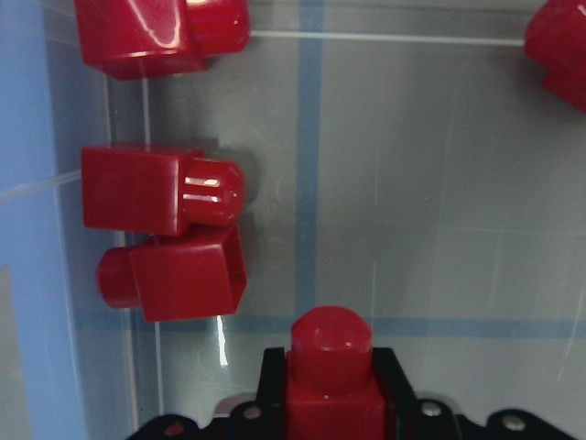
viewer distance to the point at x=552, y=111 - 0.185 m
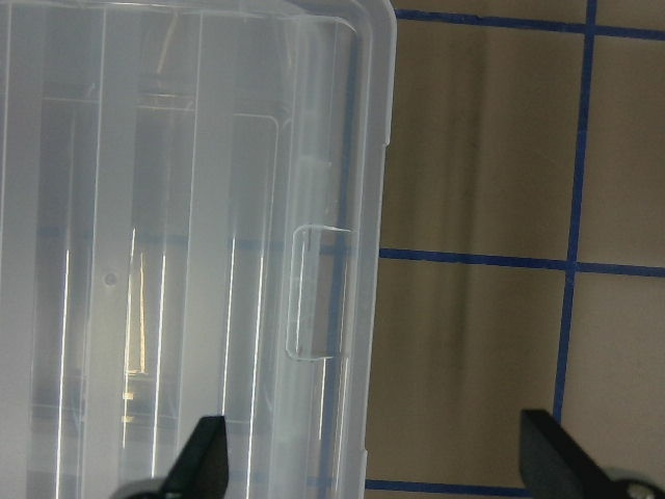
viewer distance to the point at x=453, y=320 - 0.492 m
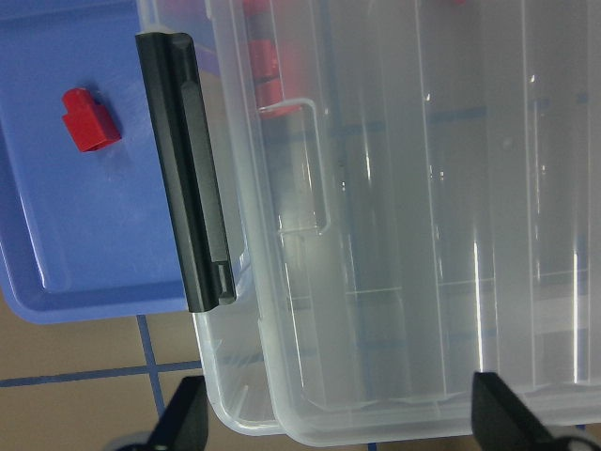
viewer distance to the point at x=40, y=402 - 0.518 m
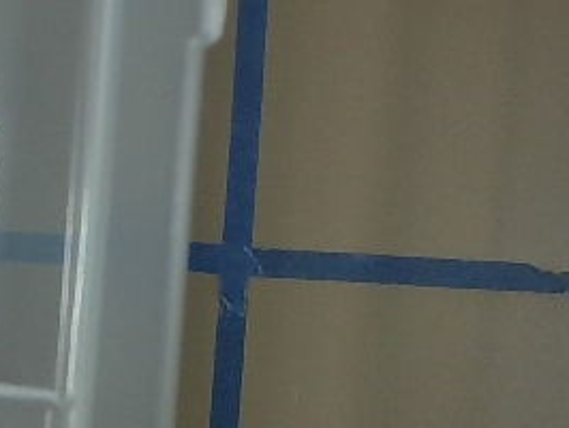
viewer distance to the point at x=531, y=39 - 0.337 m
